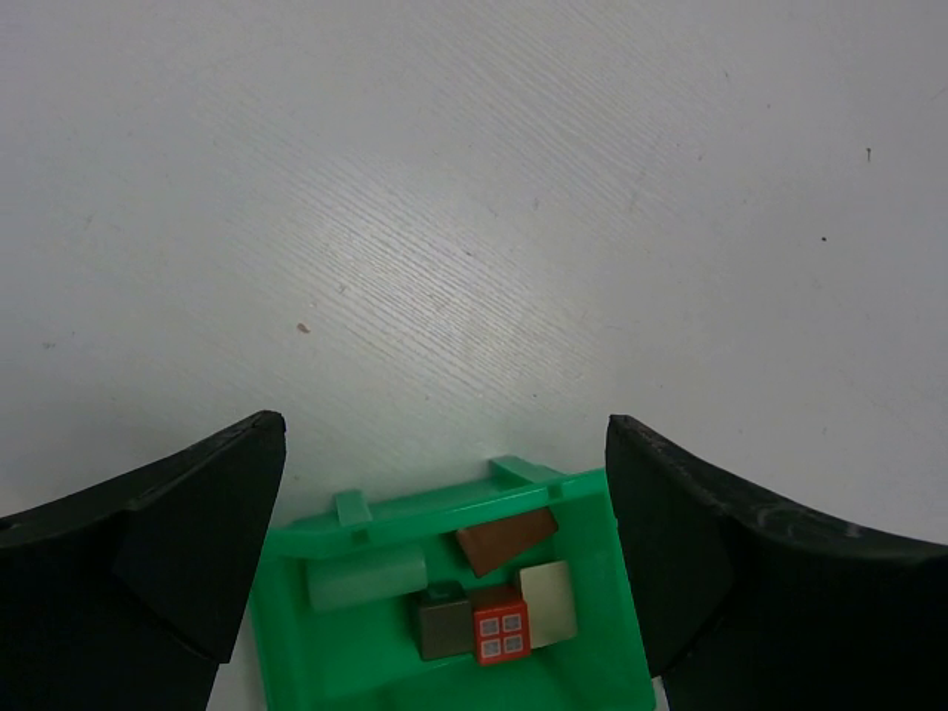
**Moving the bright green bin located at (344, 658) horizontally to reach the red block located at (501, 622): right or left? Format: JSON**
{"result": "right"}

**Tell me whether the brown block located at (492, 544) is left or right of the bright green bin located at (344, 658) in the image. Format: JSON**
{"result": "right"}

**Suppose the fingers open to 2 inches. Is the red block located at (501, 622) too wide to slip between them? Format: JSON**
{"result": false}

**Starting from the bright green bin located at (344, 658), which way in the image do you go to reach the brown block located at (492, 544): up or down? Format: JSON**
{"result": "up"}

